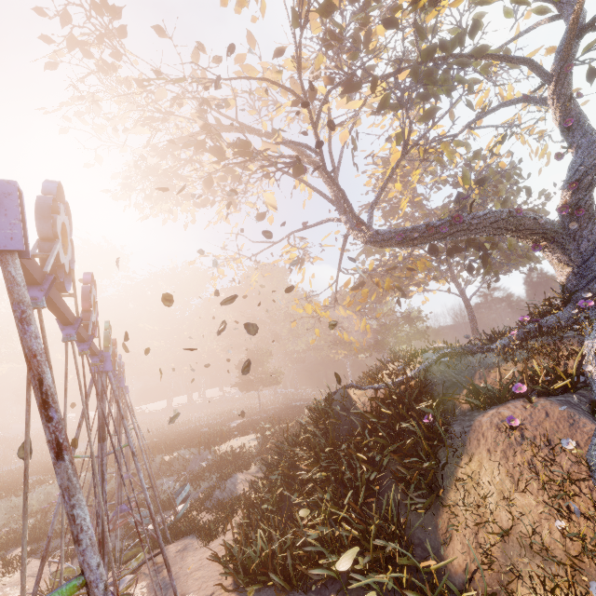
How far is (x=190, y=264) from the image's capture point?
2159cm

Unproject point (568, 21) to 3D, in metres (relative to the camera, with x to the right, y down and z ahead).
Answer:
(11.31, -11.54, 12.45)

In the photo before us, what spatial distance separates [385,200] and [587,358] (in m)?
37.1

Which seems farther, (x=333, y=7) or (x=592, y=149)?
(x=592, y=149)

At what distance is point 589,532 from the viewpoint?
4801mm

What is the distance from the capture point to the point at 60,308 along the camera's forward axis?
120 inches

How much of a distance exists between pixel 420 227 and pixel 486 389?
283 inches

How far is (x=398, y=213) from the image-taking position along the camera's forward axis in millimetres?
40812

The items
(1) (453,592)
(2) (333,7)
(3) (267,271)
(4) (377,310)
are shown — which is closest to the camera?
(1) (453,592)

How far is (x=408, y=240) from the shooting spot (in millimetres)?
13055

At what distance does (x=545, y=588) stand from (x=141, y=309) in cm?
7369

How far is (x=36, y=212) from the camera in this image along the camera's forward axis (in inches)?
107

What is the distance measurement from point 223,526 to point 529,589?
10.7 metres

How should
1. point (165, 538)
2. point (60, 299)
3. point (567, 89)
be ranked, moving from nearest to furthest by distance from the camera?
point (60, 299) < point (165, 538) < point (567, 89)

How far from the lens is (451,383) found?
10180 mm

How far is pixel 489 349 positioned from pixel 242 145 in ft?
42.0

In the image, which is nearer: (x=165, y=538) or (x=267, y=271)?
(x=165, y=538)

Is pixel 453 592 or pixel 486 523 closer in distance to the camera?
pixel 453 592

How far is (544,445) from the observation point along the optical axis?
20.8ft

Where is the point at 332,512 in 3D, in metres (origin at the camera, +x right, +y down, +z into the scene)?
(1.02, 6.29, 8.73)

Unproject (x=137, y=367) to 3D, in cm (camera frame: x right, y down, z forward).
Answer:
(-3142, 1357, 5828)

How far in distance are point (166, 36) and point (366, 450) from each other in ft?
58.7

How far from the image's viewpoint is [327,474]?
8453mm
